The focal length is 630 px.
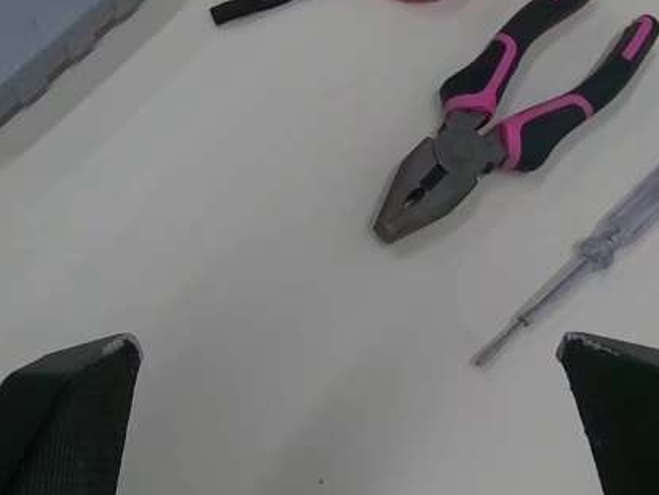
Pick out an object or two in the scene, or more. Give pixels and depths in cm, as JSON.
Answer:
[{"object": "pliers", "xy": [468, 146], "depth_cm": 23.6}]

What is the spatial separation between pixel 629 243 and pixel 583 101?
5.8cm

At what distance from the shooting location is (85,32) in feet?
0.772

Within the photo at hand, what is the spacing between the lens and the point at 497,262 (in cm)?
23.7

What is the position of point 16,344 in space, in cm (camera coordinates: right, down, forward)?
(-10.7, 3.3, 20.6)

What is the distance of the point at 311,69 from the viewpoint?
259mm

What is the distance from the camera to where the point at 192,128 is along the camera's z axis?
0.242 m

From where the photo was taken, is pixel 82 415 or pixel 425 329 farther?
pixel 425 329

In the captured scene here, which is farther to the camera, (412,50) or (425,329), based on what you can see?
(412,50)

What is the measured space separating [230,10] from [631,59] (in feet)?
0.533

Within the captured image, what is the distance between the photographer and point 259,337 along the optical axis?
0.710 ft

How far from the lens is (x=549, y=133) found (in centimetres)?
24.1

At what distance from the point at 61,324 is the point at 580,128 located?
0.215 m

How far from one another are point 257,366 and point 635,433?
0.483 ft

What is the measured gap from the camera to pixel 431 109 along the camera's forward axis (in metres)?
0.258

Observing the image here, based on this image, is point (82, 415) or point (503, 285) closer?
point (82, 415)

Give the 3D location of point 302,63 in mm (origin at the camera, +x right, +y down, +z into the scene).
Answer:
(-12, -74, 259)

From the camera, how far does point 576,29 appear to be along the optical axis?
28.3cm
